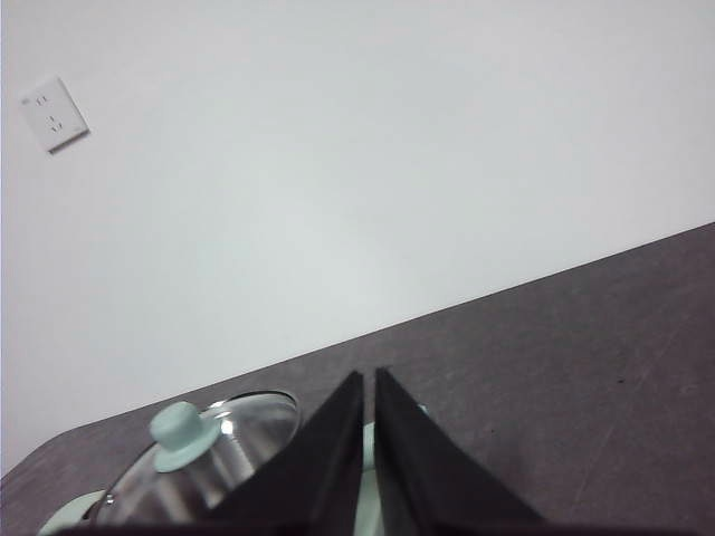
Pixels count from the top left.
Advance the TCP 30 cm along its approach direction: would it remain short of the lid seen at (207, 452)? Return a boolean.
False
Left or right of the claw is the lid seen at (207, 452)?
Left
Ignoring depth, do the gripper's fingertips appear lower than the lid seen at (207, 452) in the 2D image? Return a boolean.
False
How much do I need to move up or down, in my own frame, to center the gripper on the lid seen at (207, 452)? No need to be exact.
16 cm down
